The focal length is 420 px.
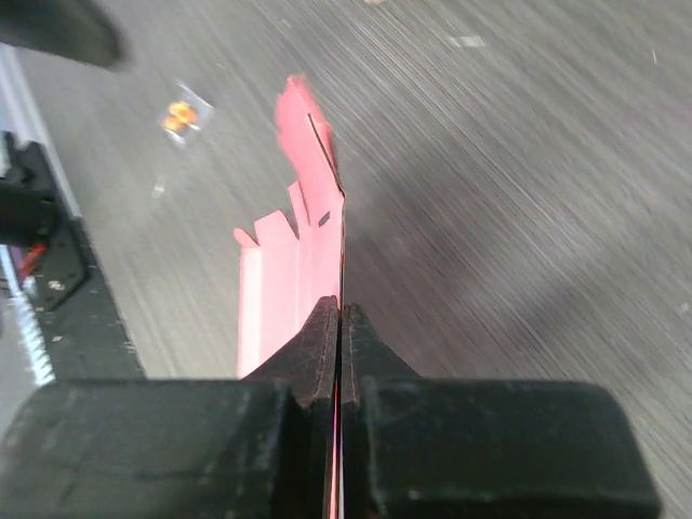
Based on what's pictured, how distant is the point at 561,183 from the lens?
0.254m

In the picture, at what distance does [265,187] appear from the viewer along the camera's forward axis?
34.5 centimetres

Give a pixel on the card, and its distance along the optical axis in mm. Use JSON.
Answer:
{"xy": [290, 271], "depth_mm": 322}

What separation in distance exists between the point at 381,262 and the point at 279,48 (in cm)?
20.9

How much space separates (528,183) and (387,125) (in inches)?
4.21

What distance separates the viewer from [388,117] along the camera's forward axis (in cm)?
30.8

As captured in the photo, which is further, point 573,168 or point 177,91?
point 177,91

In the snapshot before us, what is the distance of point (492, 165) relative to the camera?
0.895ft

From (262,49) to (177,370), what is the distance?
285 millimetres

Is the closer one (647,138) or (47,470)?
(47,470)

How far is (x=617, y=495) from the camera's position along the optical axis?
0.029 m

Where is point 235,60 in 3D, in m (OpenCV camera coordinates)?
(-0.101, -0.179, 0.378)

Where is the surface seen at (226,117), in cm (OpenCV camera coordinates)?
(-10.7, -12.5, 37.3)

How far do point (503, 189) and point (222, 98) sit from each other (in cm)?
25.8

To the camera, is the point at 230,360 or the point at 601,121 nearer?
the point at 601,121

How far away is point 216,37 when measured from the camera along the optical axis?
15.41 inches

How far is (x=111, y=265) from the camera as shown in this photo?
40.6 centimetres

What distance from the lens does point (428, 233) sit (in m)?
0.284
